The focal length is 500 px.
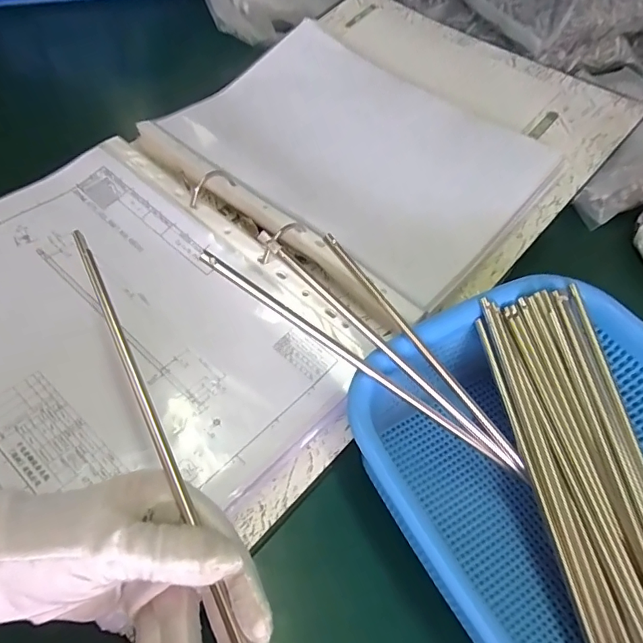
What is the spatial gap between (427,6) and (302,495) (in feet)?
2.140

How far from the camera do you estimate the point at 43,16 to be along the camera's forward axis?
600 mm

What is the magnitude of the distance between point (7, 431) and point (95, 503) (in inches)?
4.77

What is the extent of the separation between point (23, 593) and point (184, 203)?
295 millimetres

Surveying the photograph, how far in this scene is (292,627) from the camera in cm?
26.5

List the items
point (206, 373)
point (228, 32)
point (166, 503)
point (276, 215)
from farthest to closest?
1. point (228, 32)
2. point (276, 215)
3. point (206, 373)
4. point (166, 503)

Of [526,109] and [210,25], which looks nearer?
[526,109]

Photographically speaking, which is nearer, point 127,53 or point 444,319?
point 444,319

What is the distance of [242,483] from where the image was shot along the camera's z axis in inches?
11.07

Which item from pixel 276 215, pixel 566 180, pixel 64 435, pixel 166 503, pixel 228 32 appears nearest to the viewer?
pixel 166 503

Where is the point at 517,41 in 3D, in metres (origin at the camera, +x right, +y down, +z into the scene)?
(0.204, -0.293, 0.568)

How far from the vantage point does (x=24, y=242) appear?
0.359m

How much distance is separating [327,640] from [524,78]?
0.534 metres

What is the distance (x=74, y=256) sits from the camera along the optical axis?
0.366 m

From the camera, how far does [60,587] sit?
0.182 m

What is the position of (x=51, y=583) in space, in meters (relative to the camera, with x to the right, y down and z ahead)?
(-0.107, 0.104, 0.181)

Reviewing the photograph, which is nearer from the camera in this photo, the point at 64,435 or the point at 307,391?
the point at 64,435

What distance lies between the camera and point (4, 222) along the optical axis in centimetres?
36.5

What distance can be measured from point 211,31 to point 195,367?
0.487 m

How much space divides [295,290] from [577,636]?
0.273 meters

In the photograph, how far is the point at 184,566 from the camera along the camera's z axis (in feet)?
0.606

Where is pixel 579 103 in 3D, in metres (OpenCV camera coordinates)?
(0.242, -0.204, 0.510)

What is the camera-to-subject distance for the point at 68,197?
1.284 ft
